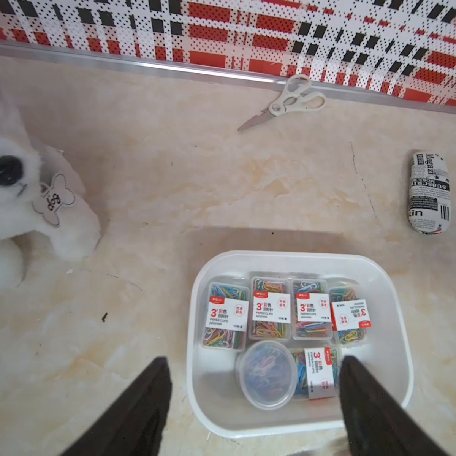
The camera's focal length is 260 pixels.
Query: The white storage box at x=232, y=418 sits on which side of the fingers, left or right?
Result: left
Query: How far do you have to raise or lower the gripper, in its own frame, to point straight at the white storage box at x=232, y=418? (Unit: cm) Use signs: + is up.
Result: -18.2
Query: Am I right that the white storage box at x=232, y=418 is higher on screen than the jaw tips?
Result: no
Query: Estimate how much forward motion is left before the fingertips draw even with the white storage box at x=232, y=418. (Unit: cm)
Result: 8.1
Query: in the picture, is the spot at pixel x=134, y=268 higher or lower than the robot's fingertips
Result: higher
